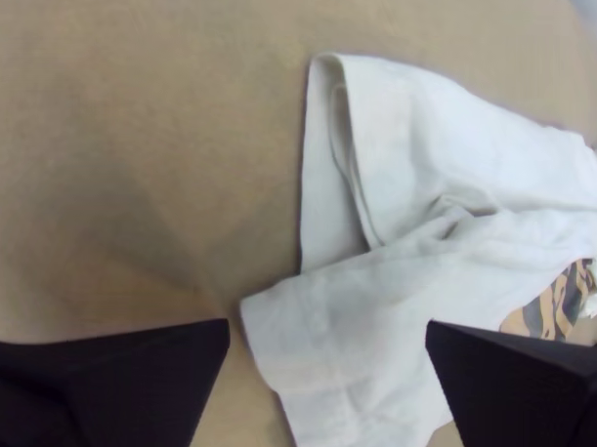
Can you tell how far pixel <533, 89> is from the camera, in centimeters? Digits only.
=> 22.4
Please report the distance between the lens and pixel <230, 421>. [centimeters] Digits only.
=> 13.1
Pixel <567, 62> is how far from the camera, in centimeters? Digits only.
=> 27.3
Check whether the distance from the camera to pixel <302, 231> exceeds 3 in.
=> yep
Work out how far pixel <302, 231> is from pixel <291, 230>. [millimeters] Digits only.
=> 5
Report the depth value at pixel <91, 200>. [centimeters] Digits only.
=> 10.0
